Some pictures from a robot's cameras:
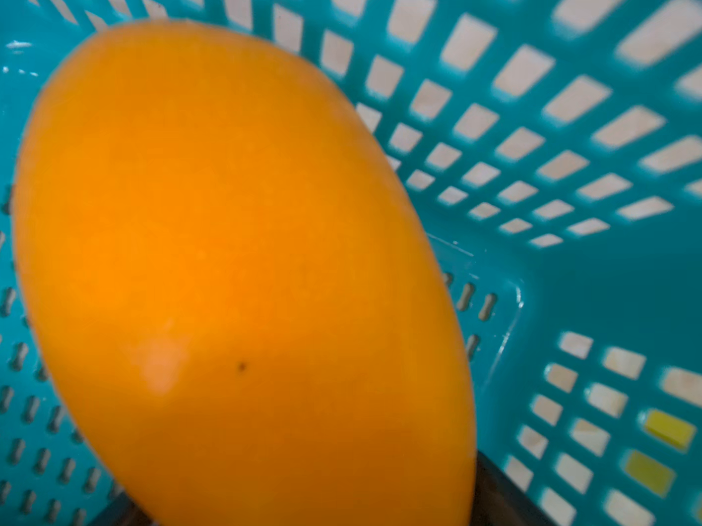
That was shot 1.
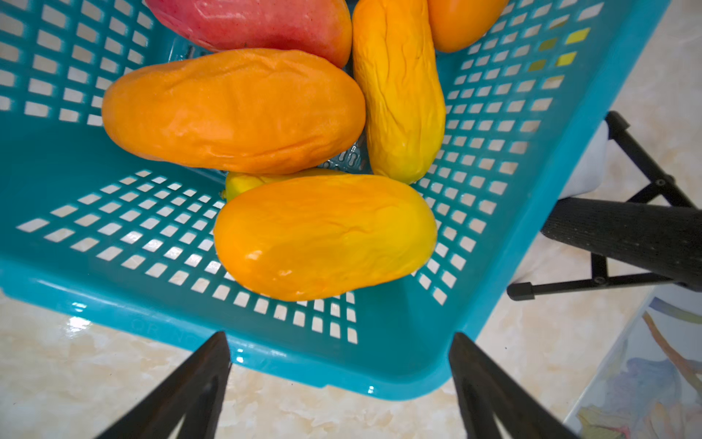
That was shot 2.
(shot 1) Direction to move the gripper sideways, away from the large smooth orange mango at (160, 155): right.
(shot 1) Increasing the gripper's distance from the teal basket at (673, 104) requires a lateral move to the left.
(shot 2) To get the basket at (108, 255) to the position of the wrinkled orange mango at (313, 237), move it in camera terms 94 mm to the right, 9 mm up and 6 mm back.
